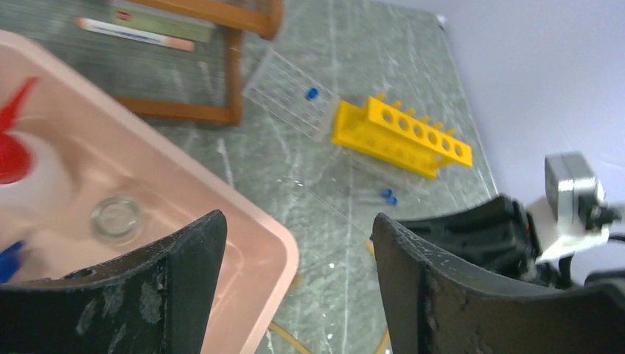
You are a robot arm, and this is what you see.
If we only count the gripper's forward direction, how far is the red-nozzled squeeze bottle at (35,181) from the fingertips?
About 6.5 cm

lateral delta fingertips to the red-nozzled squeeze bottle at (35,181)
Left by 20.1 cm

